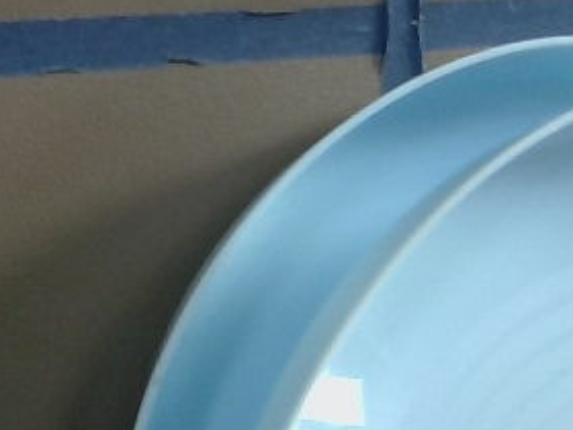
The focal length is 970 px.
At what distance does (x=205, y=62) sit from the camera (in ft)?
0.589

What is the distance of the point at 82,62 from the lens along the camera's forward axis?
0.169 m

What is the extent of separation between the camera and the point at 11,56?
0.164m

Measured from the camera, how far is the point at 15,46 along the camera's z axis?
0.537 feet

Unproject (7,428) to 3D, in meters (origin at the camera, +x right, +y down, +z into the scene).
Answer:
(-0.051, 0.040, 0.174)

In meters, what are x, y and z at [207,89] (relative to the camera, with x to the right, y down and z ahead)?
(-0.015, -0.024, 0.180)

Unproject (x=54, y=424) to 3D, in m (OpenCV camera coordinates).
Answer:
(-0.043, 0.039, 0.178)

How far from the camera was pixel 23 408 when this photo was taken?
0.175m

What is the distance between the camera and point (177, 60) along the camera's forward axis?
0.581ft

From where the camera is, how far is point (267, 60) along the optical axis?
185mm

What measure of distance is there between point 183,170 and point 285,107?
0.024 meters

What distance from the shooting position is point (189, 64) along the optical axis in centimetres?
17.8

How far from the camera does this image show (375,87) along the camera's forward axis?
19.7 cm
